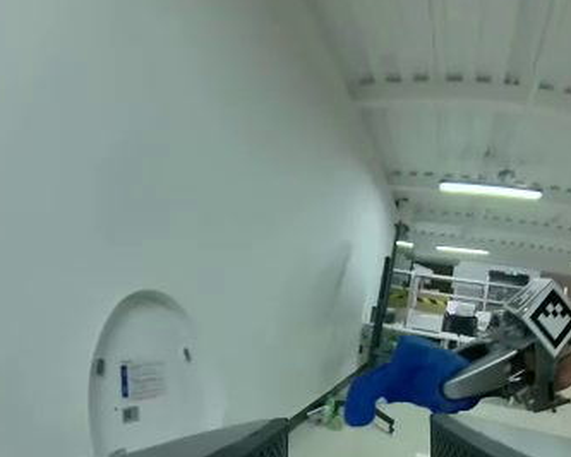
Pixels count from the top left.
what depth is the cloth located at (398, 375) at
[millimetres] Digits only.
242
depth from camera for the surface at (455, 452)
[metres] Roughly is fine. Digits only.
0.05
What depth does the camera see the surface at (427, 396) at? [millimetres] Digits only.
211
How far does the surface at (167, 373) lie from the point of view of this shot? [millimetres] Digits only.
683
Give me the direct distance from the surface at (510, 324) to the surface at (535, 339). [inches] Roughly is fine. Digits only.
2
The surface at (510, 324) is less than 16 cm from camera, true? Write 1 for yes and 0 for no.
0
